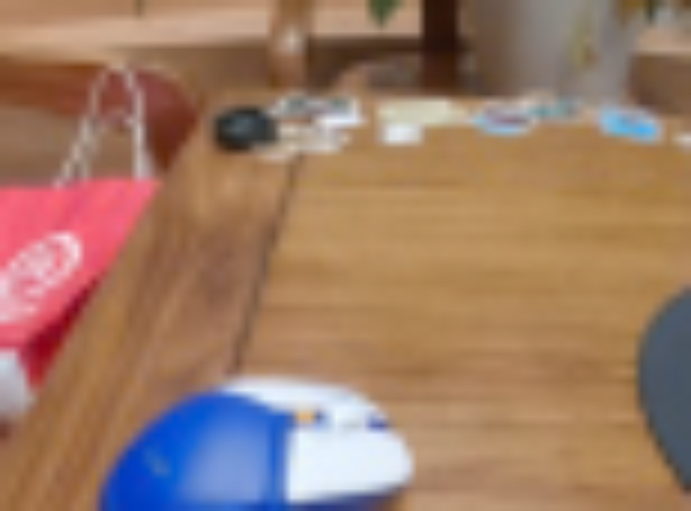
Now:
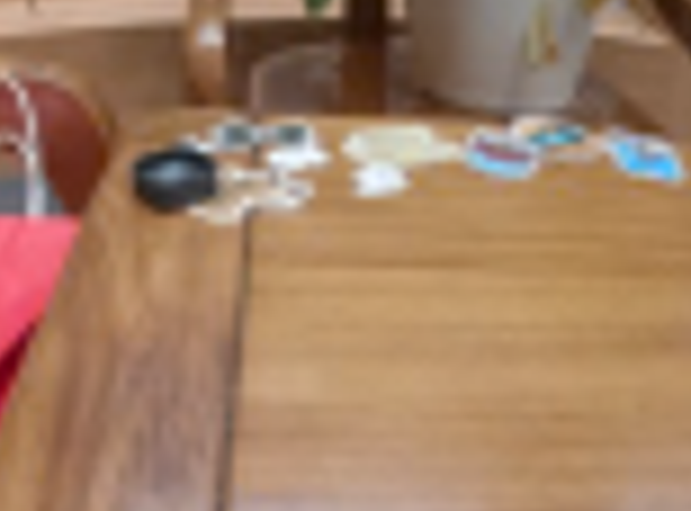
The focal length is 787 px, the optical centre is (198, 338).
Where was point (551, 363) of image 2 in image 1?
[507, 246]
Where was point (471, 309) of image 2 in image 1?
[452, 213]
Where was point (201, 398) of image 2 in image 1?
[246, 257]
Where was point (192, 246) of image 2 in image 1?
[252, 177]
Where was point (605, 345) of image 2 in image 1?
[553, 237]
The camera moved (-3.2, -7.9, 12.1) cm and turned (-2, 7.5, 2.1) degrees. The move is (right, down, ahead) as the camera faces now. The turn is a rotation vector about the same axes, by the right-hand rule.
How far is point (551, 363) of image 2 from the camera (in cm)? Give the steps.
In image 1: (507, 246)
Lens distortion: too large to triangulate
Depth by eye ≈ 29.4 cm
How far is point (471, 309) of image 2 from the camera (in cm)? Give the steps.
In image 1: (452, 213)
Lens distortion: too large to triangulate
Depth by eye ≈ 32.4 cm
